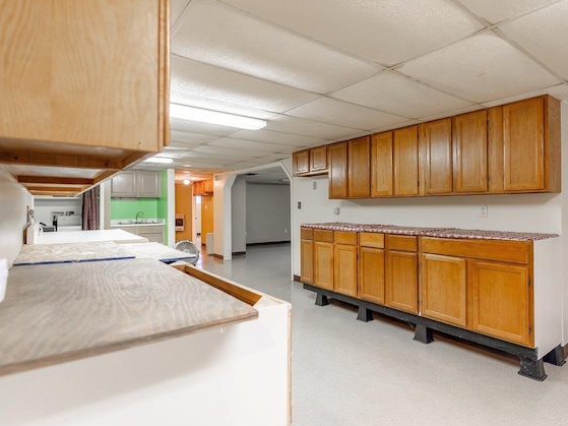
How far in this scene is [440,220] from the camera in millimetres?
3874

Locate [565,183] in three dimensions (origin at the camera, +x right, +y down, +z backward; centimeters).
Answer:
(252, -27, -294)

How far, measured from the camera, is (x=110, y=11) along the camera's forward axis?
68 centimetres

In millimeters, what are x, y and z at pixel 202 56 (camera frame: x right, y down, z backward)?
(-508, -983, -2090)

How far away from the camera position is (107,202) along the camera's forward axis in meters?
6.37

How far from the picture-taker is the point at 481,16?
5.34ft

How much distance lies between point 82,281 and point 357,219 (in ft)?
13.6

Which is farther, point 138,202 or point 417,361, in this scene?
point 138,202

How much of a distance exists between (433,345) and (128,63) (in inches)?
137

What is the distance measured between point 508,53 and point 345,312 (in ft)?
10.7

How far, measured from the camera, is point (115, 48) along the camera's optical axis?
2.26 ft

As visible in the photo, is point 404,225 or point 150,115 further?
point 404,225

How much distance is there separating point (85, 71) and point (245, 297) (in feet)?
2.53

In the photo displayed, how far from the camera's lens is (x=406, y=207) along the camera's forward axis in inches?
167

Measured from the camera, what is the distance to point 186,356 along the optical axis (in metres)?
0.94

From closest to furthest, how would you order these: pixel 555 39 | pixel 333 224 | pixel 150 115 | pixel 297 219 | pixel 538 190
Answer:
pixel 150 115 → pixel 555 39 → pixel 538 190 → pixel 333 224 → pixel 297 219

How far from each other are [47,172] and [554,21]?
256 centimetres

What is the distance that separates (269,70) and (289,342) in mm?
1831

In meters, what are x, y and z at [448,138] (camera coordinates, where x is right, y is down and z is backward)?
(1.70, -0.77, -3.39)

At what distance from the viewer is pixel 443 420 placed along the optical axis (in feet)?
6.90

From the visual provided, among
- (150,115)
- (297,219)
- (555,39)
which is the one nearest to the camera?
(150,115)

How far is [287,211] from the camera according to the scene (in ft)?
38.4

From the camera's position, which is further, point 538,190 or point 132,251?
point 538,190
